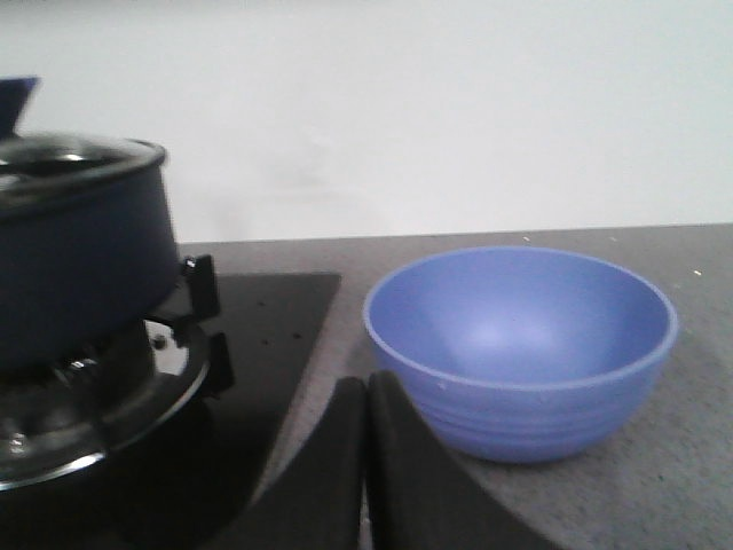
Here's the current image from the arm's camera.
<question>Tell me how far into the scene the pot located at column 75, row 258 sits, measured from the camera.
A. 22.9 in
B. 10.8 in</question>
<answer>B</answer>
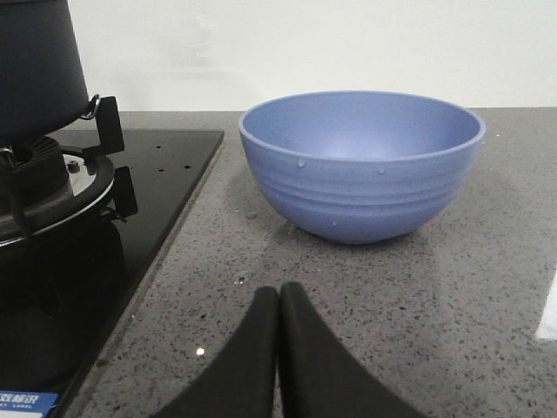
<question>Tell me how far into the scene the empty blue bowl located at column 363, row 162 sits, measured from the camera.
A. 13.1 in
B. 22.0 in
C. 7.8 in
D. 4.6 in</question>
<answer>C</answer>
